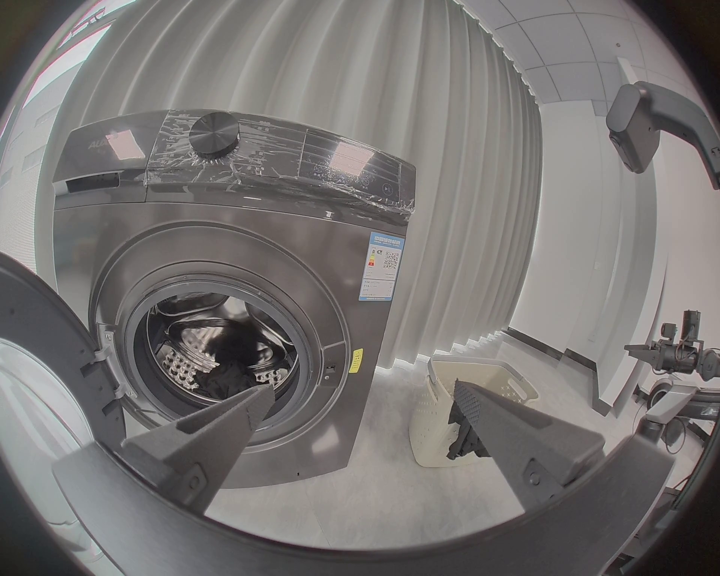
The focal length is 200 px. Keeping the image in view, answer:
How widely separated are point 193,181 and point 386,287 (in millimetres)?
311

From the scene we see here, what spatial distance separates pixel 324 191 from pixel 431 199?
0.749m

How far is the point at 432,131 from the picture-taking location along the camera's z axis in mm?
739

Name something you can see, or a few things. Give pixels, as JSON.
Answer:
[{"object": "round screw", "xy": [197, 480]}]

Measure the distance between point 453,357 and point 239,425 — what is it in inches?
29.42

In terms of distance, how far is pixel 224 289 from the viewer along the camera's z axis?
0.226 metres

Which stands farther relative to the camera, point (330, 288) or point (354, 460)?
point (354, 460)

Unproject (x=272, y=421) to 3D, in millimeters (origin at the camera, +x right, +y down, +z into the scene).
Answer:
(-171, 265, 319)

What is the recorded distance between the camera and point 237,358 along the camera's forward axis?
0.558m

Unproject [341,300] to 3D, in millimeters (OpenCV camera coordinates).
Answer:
(-28, 21, 298)

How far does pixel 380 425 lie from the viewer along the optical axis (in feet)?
2.279

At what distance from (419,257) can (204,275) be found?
33.56 inches

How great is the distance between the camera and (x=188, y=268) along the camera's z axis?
19.9 centimetres

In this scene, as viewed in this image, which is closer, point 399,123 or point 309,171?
point 309,171

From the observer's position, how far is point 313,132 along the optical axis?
209mm

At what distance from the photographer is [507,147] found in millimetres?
1018

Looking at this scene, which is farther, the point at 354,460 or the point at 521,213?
the point at 521,213

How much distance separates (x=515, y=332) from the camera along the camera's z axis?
186.3 centimetres
